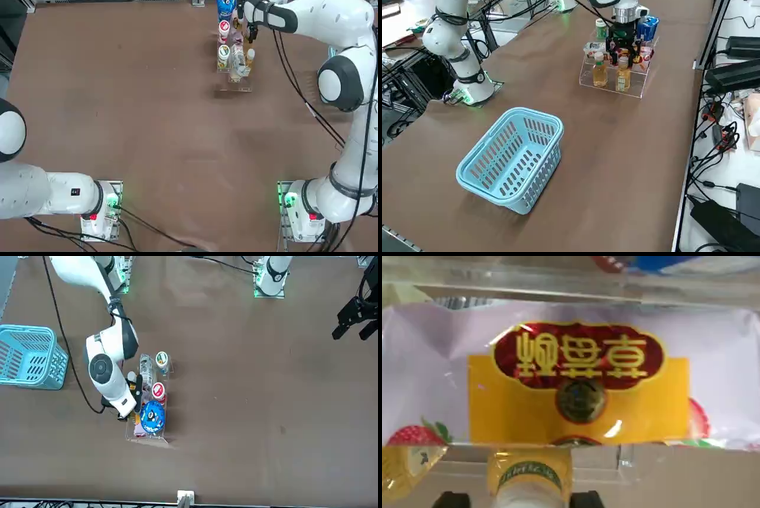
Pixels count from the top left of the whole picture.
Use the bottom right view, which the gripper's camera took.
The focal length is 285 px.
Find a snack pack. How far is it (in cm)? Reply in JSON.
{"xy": [558, 390], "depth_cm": 10.3}
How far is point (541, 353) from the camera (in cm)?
10.2
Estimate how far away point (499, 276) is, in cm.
11.0
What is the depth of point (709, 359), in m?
0.10
